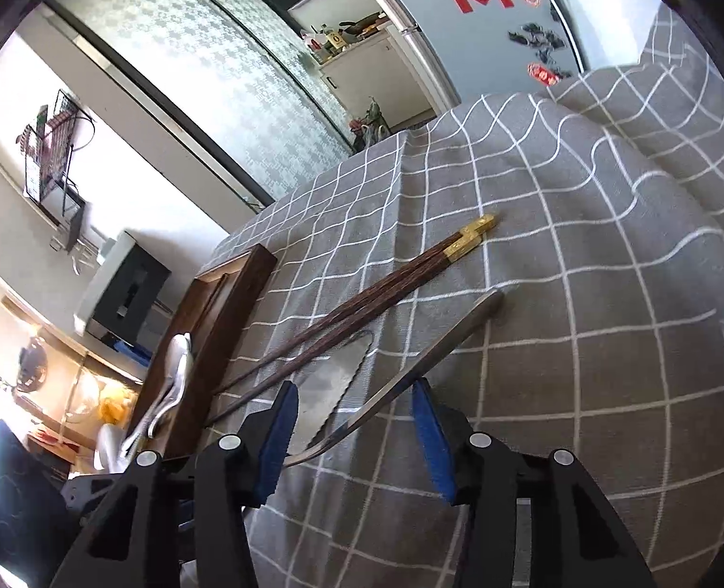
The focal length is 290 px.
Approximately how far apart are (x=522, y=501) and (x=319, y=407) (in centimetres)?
11.3

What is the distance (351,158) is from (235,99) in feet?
3.24

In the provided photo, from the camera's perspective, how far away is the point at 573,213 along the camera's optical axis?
4.94 inches

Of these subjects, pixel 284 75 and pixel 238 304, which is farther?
pixel 284 75

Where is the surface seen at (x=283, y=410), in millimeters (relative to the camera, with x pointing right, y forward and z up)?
(-29, 98, -42)

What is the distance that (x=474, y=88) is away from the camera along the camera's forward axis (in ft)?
1.79

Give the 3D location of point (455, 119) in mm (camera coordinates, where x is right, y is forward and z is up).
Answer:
(93, 242, 173)

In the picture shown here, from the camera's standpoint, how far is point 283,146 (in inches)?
43.79

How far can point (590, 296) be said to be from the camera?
9.9cm

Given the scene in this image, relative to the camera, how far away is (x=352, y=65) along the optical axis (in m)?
1.49

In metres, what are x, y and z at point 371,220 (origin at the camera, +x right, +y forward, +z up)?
(0.008, 0.232, 0.059)

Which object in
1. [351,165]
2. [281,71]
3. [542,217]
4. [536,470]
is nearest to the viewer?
[536,470]

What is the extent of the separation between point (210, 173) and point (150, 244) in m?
0.36

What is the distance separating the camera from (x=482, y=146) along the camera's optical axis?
210 millimetres

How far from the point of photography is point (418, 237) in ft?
0.61

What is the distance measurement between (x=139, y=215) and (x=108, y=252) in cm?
20.2

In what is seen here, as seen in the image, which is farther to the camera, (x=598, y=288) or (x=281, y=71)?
(x=281, y=71)

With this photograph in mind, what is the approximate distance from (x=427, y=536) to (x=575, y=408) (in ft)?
0.24

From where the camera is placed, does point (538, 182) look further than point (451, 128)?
No

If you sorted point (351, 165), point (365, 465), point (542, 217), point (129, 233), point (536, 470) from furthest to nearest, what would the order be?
point (129, 233), point (351, 165), point (542, 217), point (365, 465), point (536, 470)

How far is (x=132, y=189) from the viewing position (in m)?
0.62

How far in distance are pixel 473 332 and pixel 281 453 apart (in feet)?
0.31

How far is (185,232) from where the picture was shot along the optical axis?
755 millimetres
